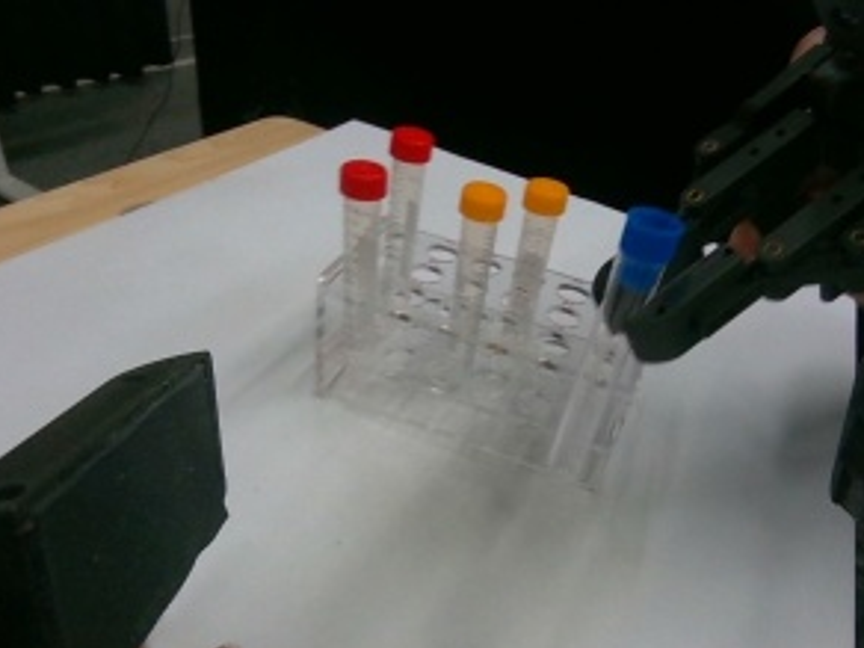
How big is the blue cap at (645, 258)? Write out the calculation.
Actual span ≈ 2.5 cm
Edge pixels: (636, 291), (660, 209)
Span in the image = √((660 - 636)² + (291 - 209)²) = 85 px
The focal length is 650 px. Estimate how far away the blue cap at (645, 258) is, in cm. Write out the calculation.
Depth = focal length · actual span / span in the image = 650 · 2.5 / 85 = 19.1 cm
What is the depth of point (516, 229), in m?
0.53
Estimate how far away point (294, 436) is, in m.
0.32
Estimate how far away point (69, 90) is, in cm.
214.7
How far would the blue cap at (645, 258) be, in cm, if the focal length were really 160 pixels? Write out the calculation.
Depth = focal length · actual span / span in the image = 160 · 2.5 / 85 = 4.7 cm
